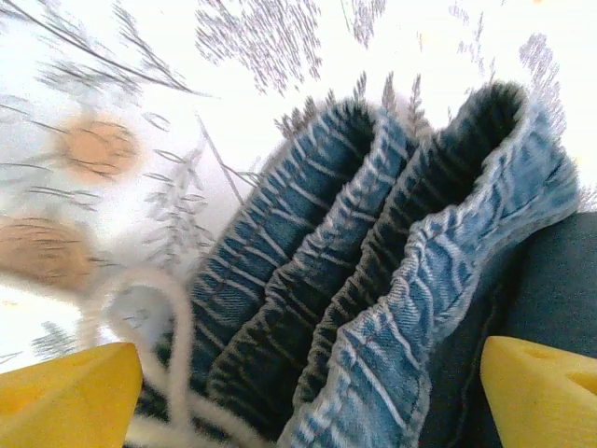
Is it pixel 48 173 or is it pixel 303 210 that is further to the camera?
pixel 303 210

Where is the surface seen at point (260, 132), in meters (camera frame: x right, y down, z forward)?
(-0.017, -0.038, 0.148)

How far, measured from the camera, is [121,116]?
0.394 feet

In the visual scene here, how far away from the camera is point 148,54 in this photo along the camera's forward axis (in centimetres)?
12.2

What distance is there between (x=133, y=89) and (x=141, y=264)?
6.0cm

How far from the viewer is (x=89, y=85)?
0.374 ft

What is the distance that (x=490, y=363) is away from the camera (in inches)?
3.54

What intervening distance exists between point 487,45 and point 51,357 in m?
0.271

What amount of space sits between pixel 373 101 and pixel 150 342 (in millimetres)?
146

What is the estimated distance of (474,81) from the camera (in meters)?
0.220

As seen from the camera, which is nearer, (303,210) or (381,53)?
(303,210)

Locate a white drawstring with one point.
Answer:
[178,327]

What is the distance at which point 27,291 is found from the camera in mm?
112

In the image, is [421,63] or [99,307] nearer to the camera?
[99,307]

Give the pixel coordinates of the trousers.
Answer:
(373, 281)

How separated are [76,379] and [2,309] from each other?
59mm

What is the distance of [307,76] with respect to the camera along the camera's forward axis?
0.514 feet

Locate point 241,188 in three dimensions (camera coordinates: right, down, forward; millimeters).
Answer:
(-24, -15, 146)

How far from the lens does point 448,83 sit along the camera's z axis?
8.14 inches
